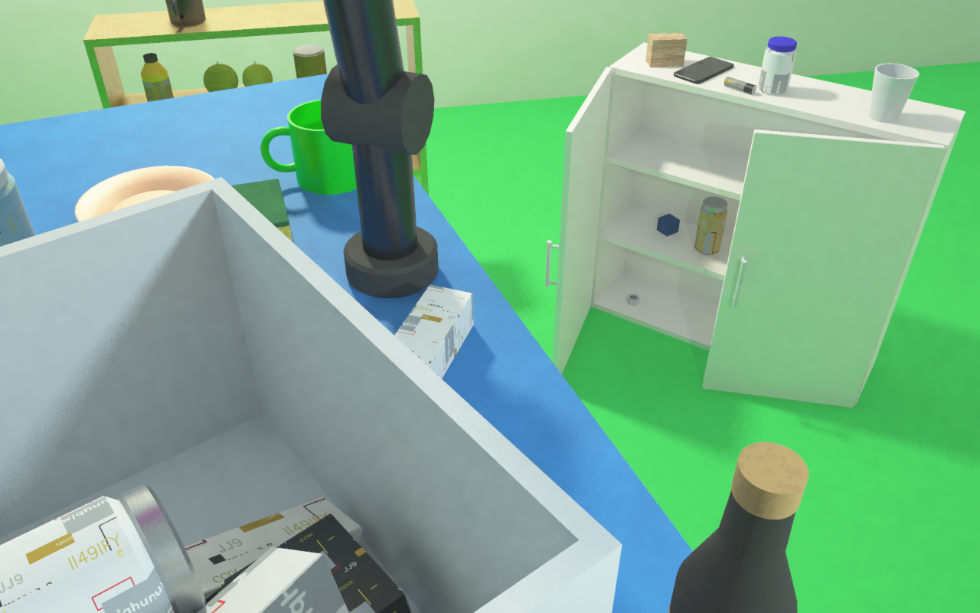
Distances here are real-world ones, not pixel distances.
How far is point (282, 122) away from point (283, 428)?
629mm

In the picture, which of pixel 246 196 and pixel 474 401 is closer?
pixel 474 401

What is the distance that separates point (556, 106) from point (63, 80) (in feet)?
6.153

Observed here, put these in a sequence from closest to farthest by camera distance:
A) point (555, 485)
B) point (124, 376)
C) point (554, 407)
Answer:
point (555, 485)
point (124, 376)
point (554, 407)

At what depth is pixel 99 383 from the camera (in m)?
0.608

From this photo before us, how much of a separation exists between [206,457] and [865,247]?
1546mm

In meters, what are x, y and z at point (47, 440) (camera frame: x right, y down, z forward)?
(-0.315, 0.096, 0.605)

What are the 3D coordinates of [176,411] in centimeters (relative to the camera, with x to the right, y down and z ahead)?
(-24.5, 8.2, 66.3)

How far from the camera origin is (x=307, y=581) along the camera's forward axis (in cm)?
41.8

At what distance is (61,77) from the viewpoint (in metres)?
3.103

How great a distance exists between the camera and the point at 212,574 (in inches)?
19.78

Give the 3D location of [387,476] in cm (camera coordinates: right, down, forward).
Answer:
(-6.3, 10.4, 52.0)

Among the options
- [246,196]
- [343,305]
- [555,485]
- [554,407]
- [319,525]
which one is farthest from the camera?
[246,196]

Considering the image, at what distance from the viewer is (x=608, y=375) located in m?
2.169

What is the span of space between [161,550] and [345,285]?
1.647 ft

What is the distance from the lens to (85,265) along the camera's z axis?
55.9 centimetres

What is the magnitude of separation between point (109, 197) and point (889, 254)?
153.1 centimetres

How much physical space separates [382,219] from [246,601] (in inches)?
18.56

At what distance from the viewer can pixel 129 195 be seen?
101.2cm

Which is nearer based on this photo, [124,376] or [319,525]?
[319,525]

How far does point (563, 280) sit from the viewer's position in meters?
1.931

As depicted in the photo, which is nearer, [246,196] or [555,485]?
[555,485]

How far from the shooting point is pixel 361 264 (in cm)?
84.3
